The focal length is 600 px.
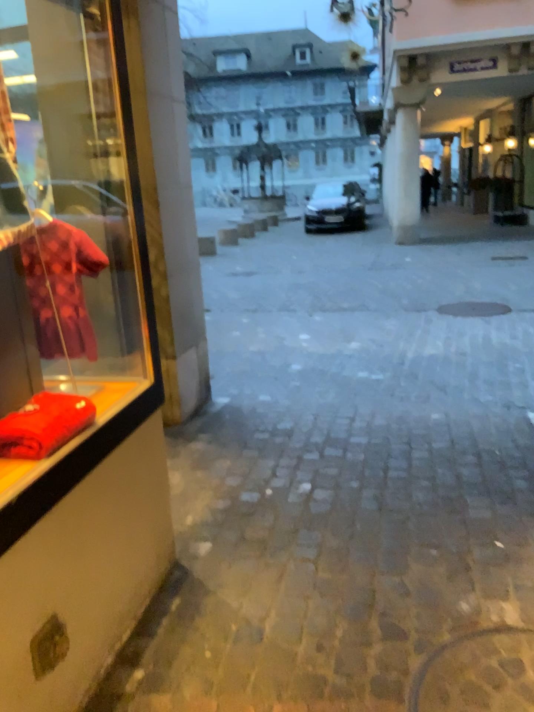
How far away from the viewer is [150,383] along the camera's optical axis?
77.6 inches

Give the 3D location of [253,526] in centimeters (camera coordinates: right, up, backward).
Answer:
(-5, -69, -232)

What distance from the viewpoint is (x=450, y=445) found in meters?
2.94

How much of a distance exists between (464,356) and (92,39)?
319 centimetres

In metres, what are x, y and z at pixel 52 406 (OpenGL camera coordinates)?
(-0.55, -0.15, -1.55)

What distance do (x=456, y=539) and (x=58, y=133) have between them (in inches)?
106

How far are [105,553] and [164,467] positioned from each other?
437 millimetres

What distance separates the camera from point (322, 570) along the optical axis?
203cm

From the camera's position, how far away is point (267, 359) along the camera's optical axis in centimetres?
459

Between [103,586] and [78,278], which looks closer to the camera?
[103,586]

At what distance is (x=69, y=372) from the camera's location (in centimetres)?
202

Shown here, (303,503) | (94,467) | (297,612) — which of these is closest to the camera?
(94,467)

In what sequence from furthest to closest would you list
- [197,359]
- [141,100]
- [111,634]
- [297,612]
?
[197,359] → [141,100] → [297,612] → [111,634]

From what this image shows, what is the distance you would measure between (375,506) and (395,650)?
766 millimetres

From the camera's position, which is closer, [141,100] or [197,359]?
[141,100]

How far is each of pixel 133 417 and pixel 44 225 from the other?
2.07 ft

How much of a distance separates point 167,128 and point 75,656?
2415 millimetres

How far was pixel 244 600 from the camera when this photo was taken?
191cm

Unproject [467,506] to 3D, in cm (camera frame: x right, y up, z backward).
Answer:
(80, -63, -237)

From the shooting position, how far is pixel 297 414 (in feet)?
11.3

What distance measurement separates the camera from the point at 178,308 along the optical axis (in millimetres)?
3637

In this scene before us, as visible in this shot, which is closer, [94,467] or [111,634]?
[94,467]

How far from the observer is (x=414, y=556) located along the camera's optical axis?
6.80 feet
